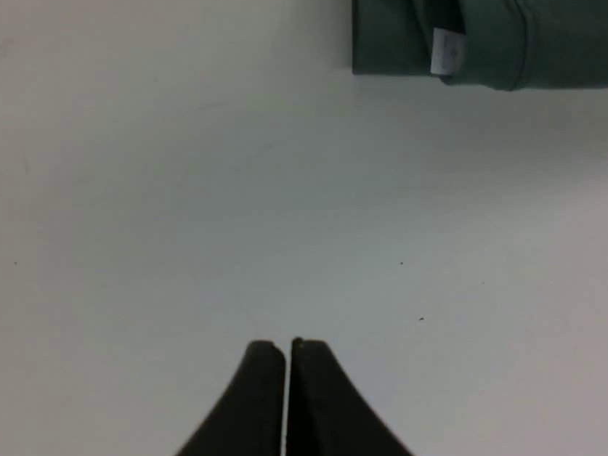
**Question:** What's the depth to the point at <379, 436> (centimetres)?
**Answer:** In camera coordinates, the point at <379, 436> has a depth of 8.4 centimetres.

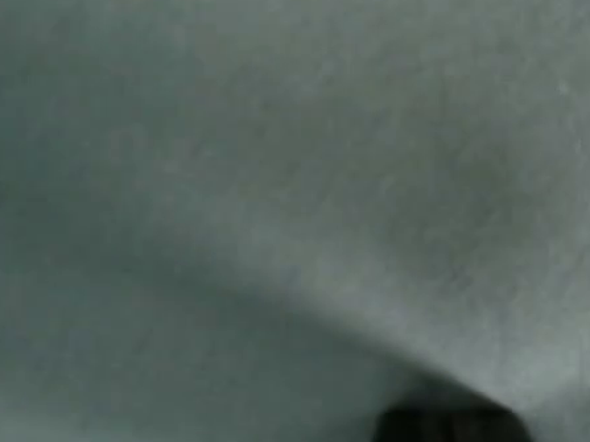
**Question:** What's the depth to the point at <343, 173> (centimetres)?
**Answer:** In camera coordinates, the point at <343, 173> has a depth of 10.6 centimetres.

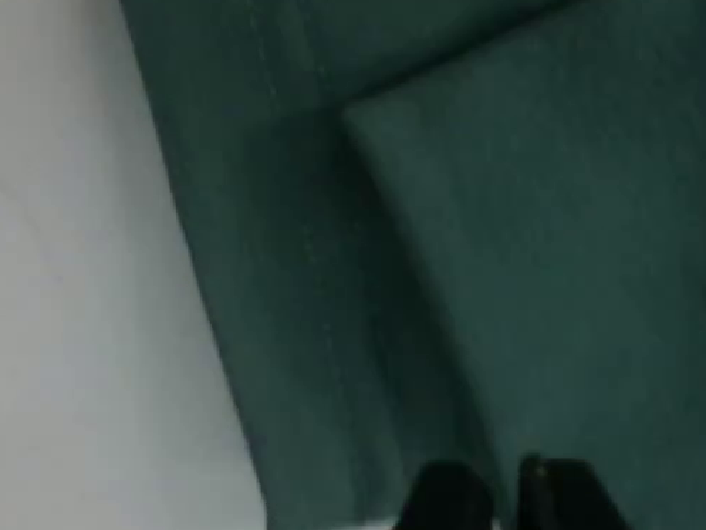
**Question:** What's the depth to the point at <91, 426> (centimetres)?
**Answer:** In camera coordinates, the point at <91, 426> has a depth of 17.8 centimetres.

